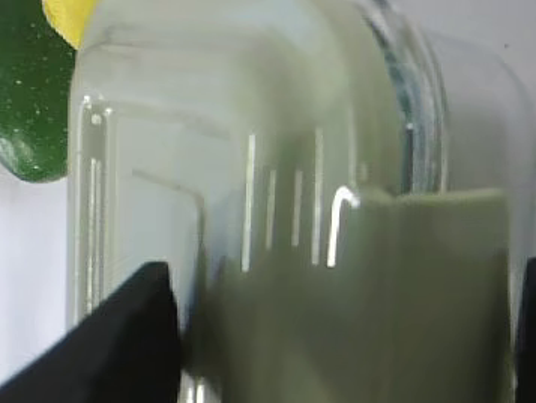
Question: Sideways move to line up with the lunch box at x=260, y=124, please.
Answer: Left 12 millimetres.

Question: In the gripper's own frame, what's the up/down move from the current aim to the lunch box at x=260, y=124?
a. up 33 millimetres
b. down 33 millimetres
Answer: a

